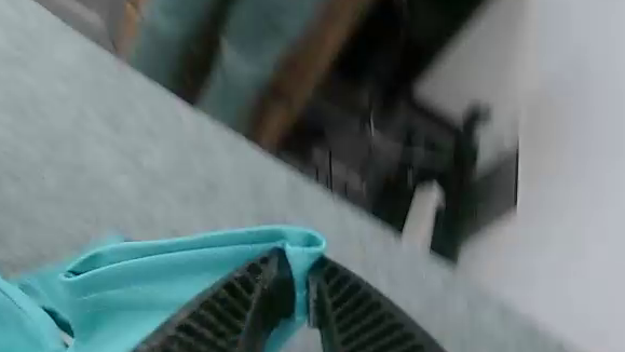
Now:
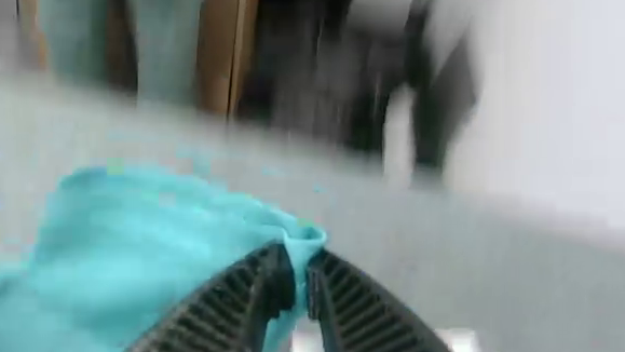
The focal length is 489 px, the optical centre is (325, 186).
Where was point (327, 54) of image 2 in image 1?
[371, 130]
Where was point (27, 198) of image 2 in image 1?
[100, 181]
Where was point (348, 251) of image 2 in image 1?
hidden
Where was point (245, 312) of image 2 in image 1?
on the gripper
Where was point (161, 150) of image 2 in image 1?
[231, 180]
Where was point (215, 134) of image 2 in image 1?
[282, 182]
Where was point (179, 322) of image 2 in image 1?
on the gripper
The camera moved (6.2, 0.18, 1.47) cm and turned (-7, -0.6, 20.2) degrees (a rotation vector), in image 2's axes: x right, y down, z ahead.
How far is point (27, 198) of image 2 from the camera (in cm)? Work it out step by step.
Same point in image 1: (100, 181)
Lens distortion: small
With the camera's turn undone = (100, 181) rotated by (7, 0.6, -20.2) degrees = (108, 199)
Shift in x = 108 − 27 = 81 px
Pixels from centre = 108 − 325 = -217 px
Depth = (focal length × move right − pixels from centre × move ahead) / shift = (489 × 6.2 − (-217) × 1.47) / 81 = (3031.8 − (-318.99)) / 81 = 3350.79 / 81 = 41.4 cm
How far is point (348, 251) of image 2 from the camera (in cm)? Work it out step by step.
Same point in image 1: hidden, so can't triangulate
Estimated depth ≈ 44.8 cm
